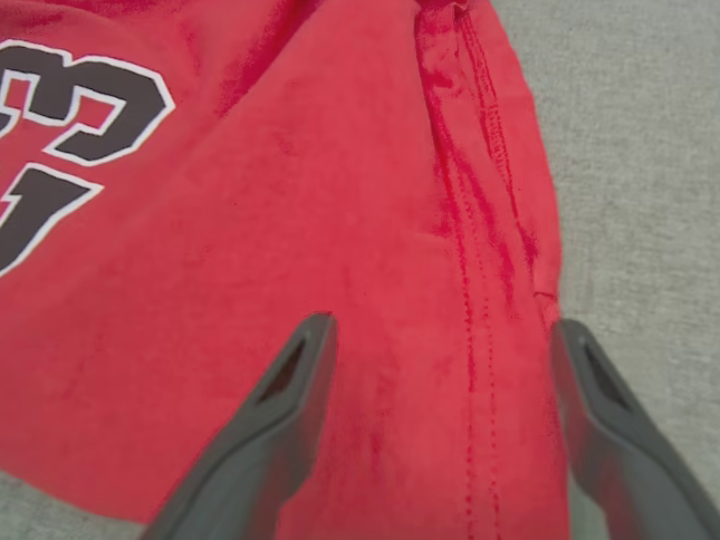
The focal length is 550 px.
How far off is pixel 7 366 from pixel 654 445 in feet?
0.476

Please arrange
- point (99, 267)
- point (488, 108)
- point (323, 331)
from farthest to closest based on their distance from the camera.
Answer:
1. point (488, 108)
2. point (99, 267)
3. point (323, 331)

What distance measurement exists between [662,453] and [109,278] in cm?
13.3

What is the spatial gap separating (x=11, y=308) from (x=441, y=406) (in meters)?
0.115

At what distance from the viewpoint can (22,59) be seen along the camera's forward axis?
0.213 metres

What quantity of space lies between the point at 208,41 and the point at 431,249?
0.127 m

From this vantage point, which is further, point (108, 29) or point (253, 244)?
point (108, 29)

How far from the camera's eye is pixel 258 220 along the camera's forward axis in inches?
5.96

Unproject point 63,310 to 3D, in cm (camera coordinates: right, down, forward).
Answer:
(-7.3, 1.0, 14.7)

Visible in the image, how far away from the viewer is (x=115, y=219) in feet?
0.553

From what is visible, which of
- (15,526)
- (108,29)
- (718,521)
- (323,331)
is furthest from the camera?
(108,29)

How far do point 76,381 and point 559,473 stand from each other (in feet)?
0.370

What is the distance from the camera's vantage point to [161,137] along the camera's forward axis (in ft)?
0.622

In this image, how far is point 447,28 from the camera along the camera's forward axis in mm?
202

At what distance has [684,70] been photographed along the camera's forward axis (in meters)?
0.176

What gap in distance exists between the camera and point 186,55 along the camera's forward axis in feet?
0.705

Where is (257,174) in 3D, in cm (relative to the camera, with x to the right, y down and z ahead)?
(-2.8, -2.6, 15.7)

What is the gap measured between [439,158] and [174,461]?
10.6 cm

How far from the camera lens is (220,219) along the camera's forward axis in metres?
0.152

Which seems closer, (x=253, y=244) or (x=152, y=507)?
(x=152, y=507)

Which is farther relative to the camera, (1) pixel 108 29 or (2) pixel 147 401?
(1) pixel 108 29

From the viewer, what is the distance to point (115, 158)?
18.7 centimetres

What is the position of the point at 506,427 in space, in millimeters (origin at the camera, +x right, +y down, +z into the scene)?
(31, 34, 111)
